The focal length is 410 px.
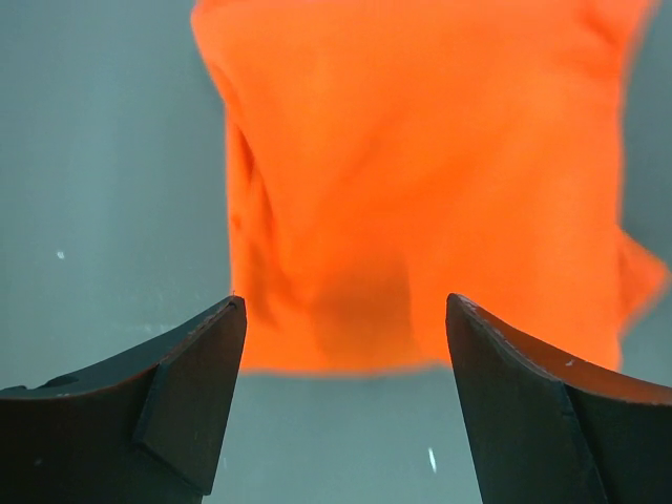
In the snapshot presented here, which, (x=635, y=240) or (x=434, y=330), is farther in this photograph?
(x=635, y=240)

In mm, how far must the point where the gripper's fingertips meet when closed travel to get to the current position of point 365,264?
50

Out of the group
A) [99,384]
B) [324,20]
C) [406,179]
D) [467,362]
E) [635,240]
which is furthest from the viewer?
[635,240]

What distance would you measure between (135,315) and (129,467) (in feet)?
0.627

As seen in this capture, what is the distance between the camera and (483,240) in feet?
0.647

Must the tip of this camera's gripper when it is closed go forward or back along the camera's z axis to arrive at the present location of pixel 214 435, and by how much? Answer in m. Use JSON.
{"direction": "back", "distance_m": 0.033}

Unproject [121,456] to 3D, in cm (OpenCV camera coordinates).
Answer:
(-3.8, 3.5, 6.9)

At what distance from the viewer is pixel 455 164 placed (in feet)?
0.657

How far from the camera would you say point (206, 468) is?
11.0 centimetres

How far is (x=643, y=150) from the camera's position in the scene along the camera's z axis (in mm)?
230

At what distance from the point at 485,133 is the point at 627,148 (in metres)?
0.097

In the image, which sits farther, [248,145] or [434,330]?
[248,145]

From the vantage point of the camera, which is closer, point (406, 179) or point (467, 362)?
point (467, 362)

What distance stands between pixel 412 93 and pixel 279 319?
0.397 feet

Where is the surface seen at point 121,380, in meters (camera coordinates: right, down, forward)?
(-0.040, 0.024, 0.075)

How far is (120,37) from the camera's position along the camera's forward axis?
0.819ft

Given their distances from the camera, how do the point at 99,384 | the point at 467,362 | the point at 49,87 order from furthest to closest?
the point at 49,87 → the point at 467,362 → the point at 99,384

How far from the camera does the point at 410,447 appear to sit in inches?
9.11

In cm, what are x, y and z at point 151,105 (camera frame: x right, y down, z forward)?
(-11.5, -9.0, 24.7)

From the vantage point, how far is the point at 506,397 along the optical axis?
0.092m

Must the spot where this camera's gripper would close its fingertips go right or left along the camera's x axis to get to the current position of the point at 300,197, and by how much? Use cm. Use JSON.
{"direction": "left", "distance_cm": 2.0}

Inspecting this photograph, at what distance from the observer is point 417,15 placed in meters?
0.173

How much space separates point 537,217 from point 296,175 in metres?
0.118

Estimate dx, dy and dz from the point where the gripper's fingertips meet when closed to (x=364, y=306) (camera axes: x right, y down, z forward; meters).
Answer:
(0.010, 0.006, 0.042)

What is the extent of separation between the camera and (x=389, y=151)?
19.6 cm

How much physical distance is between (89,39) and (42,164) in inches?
3.25

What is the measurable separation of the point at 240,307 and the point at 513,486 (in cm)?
9.8
